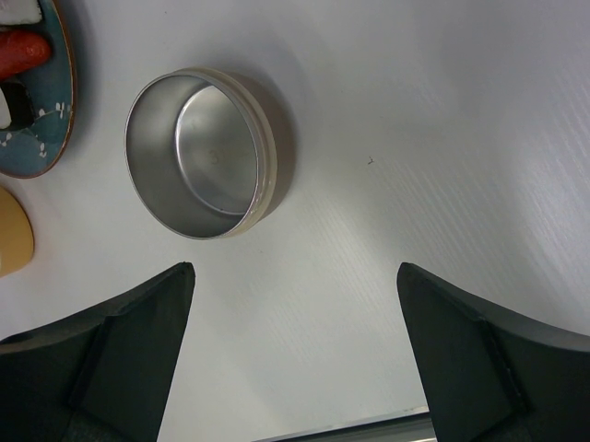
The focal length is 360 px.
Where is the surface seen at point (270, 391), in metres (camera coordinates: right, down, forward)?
(-0.027, 0.161, 0.347)

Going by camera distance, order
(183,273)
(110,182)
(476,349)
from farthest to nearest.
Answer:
1. (110,182)
2. (183,273)
3. (476,349)

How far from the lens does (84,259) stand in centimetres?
40.2

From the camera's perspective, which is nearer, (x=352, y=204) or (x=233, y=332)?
(x=352, y=204)

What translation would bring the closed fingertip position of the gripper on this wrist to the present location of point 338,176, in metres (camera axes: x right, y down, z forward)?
(0.030, -0.054, 0.105)

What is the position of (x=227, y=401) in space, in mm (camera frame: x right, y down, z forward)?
(-75, 186, 377)

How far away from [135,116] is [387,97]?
0.554 feet

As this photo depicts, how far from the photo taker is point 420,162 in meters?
0.230

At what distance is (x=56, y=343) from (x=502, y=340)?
90 mm

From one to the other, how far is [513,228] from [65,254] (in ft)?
1.465

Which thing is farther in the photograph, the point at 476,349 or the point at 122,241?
the point at 122,241

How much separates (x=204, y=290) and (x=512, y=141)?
27.4 centimetres

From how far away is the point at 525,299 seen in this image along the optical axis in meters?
0.229

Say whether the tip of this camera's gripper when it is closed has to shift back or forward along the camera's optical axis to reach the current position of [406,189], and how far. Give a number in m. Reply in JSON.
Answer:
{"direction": "forward", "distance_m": 0.089}

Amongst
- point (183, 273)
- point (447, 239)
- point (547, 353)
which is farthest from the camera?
point (447, 239)

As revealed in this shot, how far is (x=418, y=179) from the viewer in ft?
0.766

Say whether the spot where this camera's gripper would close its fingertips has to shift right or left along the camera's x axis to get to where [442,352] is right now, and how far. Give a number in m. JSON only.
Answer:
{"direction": "right", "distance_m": 0.044}

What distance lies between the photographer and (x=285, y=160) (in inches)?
9.55

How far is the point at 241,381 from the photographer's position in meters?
0.358

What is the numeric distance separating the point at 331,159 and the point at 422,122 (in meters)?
0.064

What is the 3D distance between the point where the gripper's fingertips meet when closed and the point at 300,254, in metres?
0.137

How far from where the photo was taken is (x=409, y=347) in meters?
0.272

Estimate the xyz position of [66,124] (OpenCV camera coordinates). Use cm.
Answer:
(-20.2, -8.7, 31.1)

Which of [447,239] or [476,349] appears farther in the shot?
[447,239]

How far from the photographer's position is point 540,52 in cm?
18.9

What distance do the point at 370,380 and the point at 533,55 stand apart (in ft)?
0.828

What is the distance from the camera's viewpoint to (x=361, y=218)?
10.12 inches
